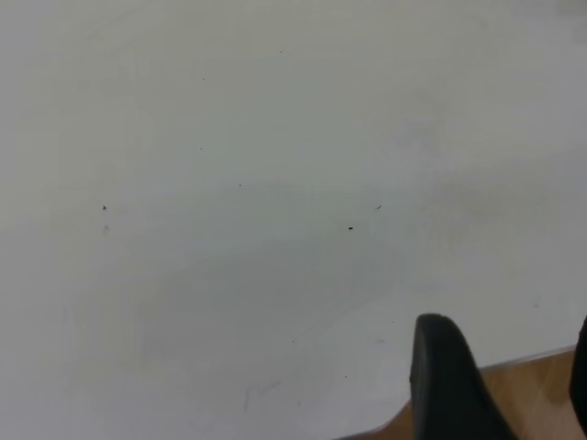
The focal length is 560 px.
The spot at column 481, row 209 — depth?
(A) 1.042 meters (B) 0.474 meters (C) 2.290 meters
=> (B) 0.474 meters
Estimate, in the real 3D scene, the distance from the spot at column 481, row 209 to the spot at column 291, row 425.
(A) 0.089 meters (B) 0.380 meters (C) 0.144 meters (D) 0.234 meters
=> (D) 0.234 meters
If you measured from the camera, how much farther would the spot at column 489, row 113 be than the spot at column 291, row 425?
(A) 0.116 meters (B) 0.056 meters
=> (A) 0.116 meters
